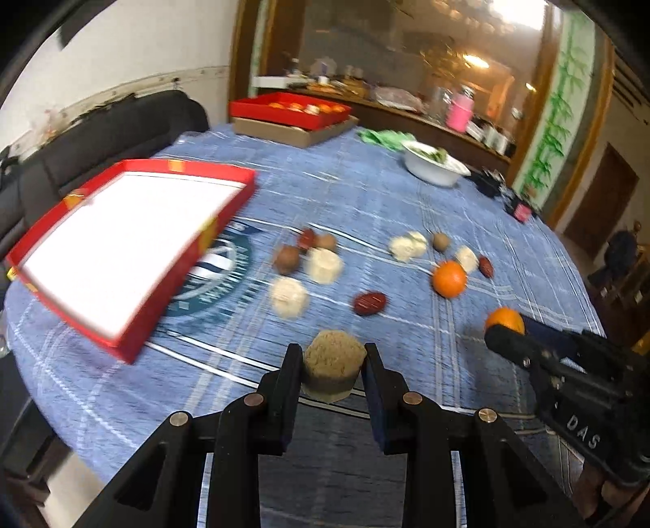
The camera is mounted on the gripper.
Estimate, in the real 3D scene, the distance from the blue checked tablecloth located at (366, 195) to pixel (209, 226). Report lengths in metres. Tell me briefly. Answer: Close to 0.222 metres.
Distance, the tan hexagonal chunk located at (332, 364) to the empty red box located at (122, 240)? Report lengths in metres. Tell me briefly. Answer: approx 0.250 metres
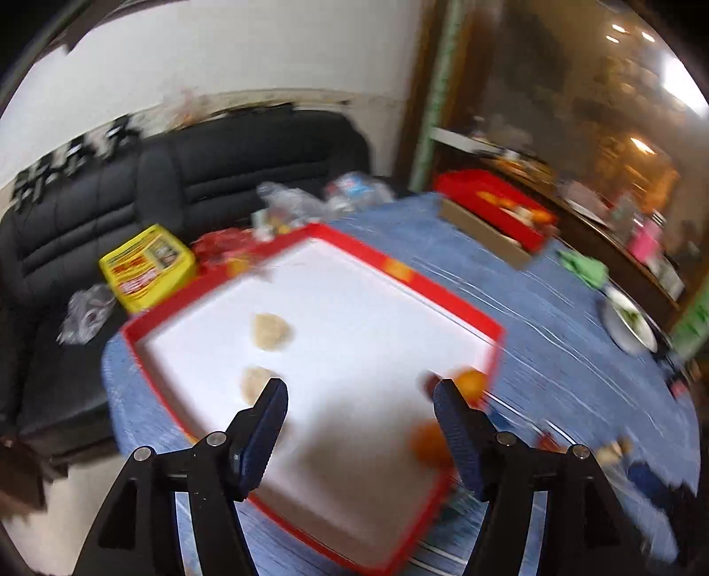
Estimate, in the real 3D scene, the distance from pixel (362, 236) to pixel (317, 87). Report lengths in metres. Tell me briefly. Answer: Close to 1.185 metres.
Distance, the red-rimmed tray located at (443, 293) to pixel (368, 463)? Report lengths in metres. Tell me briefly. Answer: approx 0.195 metres
